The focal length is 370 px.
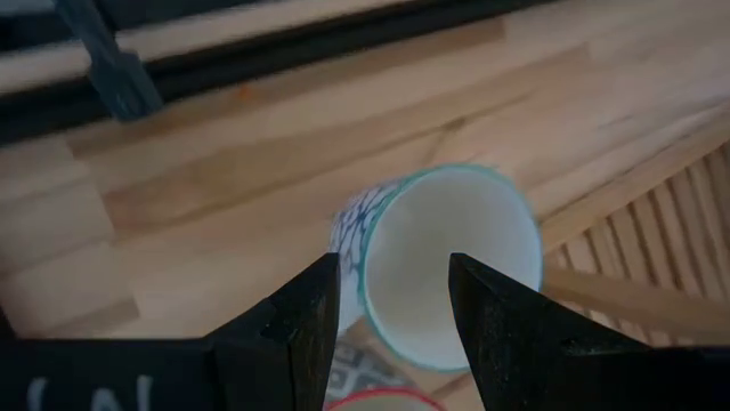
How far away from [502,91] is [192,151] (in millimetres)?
222

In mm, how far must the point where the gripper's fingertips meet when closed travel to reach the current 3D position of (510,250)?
66

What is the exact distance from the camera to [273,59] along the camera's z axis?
21.9cm

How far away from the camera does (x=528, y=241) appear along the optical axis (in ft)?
0.494

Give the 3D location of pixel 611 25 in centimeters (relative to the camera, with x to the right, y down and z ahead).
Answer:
(20.8, -15.7, 31.2)

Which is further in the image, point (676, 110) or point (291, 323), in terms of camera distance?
point (676, 110)

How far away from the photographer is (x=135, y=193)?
20.6cm

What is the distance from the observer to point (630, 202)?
31.9cm

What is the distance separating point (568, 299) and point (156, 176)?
0.239m

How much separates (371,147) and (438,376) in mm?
171

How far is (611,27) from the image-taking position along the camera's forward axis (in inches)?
12.27

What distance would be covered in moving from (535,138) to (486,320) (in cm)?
24.7

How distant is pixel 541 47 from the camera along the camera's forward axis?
0.950ft

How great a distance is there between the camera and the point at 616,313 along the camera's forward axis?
174 mm

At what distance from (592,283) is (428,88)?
160mm

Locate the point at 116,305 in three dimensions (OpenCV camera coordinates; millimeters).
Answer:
(-140, 54, 204)

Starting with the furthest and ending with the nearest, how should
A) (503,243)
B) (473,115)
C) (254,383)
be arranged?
(473,115), (503,243), (254,383)

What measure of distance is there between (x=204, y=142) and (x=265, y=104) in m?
0.042

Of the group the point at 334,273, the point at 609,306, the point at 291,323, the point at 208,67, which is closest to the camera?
the point at 291,323

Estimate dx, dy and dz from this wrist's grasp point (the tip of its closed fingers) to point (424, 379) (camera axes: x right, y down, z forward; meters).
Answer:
(0.031, 0.103, 0.155)

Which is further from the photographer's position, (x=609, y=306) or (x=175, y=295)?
(x=175, y=295)

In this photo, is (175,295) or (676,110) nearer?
(175,295)

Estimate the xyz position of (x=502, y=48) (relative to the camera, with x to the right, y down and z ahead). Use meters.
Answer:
(0.102, -0.122, 0.279)

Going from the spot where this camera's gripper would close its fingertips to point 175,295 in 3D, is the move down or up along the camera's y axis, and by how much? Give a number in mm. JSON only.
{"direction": "down", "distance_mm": 31}

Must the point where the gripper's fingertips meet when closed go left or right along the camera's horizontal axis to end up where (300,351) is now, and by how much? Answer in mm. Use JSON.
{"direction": "left", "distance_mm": 22}

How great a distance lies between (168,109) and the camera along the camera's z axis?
210 millimetres

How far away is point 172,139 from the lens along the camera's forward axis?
211mm
